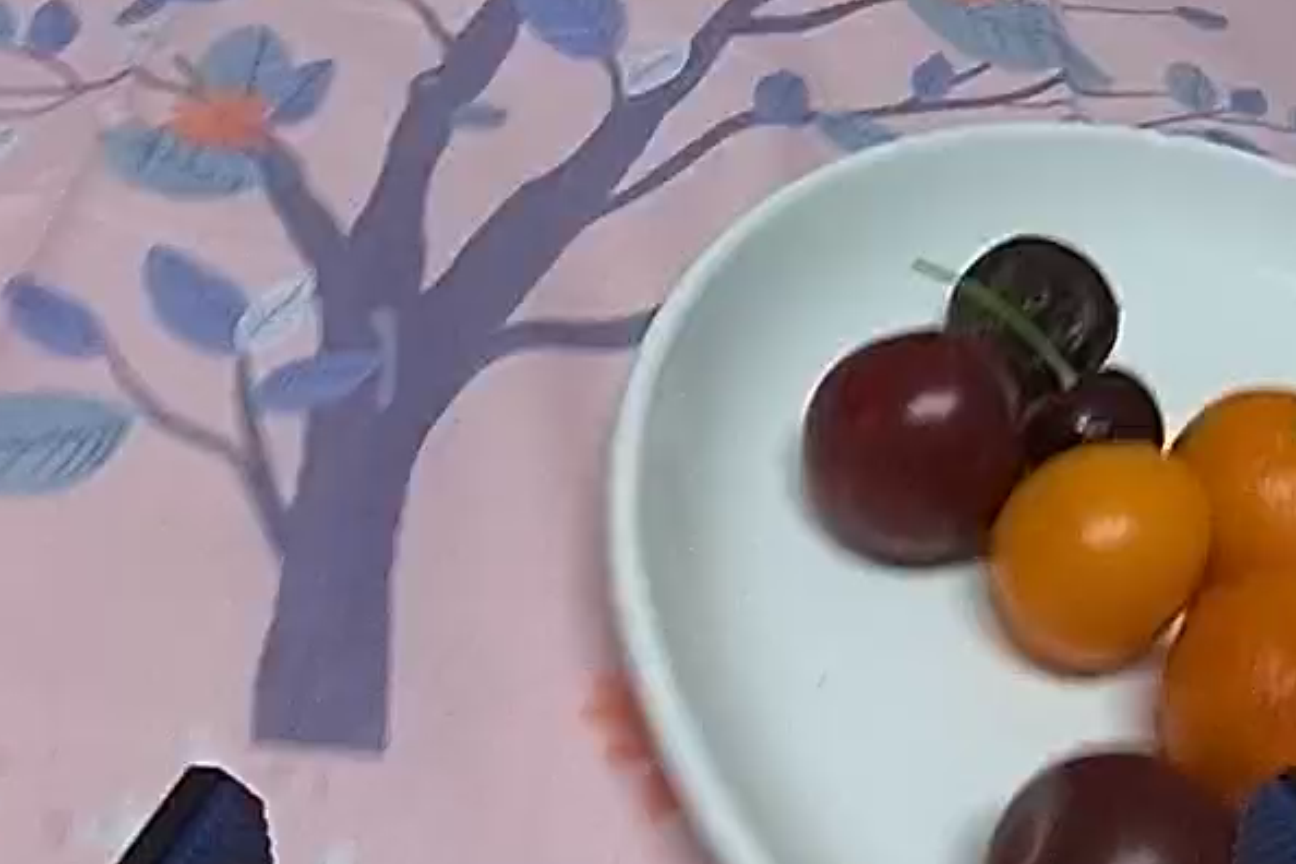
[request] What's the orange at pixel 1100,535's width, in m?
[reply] About 0.036 m.
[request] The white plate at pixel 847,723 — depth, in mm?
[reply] About 215 mm.
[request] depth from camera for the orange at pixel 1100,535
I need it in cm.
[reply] About 21.3 cm.
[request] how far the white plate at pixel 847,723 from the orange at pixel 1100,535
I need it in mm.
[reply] About 51 mm.
